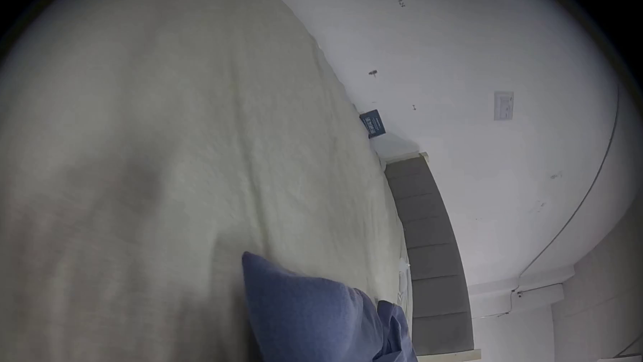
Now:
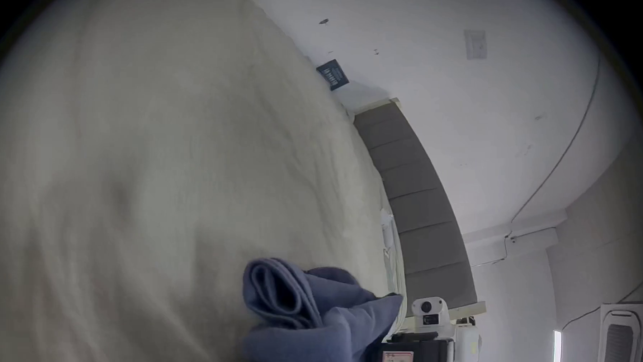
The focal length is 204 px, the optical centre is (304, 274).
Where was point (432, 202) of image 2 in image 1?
[445, 255]
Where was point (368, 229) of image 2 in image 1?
[388, 273]
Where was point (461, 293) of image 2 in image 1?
[459, 340]
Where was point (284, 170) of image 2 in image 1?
[346, 221]
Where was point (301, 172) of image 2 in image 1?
[354, 223]
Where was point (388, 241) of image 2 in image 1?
[401, 286]
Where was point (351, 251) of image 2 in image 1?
[376, 289]
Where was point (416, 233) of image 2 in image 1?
[427, 282]
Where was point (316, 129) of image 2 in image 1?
[362, 184]
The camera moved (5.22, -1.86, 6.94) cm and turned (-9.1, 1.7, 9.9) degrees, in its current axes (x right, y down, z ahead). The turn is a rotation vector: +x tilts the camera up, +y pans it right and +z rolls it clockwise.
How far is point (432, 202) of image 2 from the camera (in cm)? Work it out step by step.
In image 1: (445, 255)
Lens distortion: too large to triangulate
Estimated depth ≈ 70.0 cm
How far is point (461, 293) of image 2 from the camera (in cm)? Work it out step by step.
In image 1: (459, 340)
Lens distortion: too large to triangulate
Estimated depth ≈ 62.3 cm
